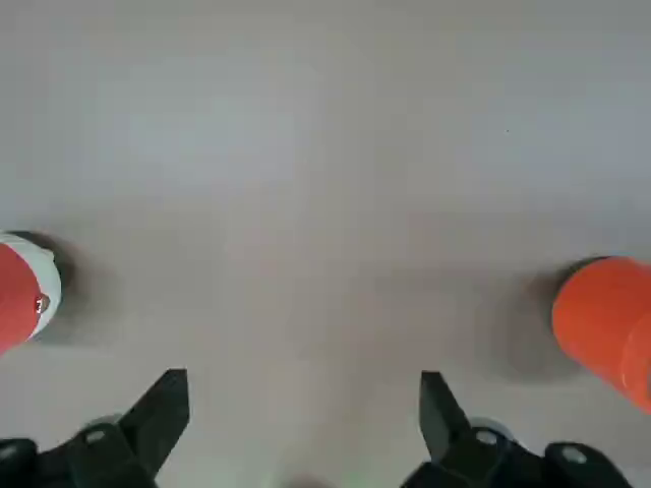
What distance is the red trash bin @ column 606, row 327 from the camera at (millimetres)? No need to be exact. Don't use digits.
Five hundred sixteen millimetres.
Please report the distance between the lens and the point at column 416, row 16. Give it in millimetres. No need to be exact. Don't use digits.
Five hundred sixty-three millimetres.
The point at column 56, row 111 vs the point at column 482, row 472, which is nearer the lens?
The point at column 482, row 472.
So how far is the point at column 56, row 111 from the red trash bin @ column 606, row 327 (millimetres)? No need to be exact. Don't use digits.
Eight hundred fifty-three millimetres.
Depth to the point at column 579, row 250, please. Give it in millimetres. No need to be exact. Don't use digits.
Six hundred twenty millimetres.
